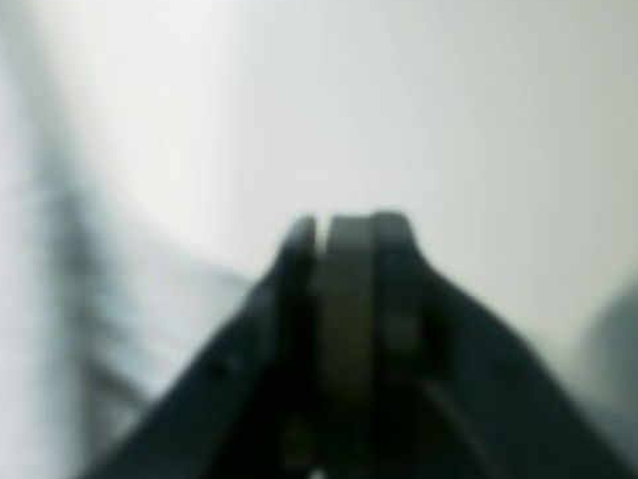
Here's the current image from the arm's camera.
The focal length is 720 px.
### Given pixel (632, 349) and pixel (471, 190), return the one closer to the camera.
pixel (632, 349)

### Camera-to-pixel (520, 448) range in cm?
7 centimetres

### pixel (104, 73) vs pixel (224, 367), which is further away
pixel (104, 73)

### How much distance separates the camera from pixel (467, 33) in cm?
19 centimetres

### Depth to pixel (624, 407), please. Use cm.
15 centimetres

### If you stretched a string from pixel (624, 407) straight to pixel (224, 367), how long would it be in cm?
10 centimetres

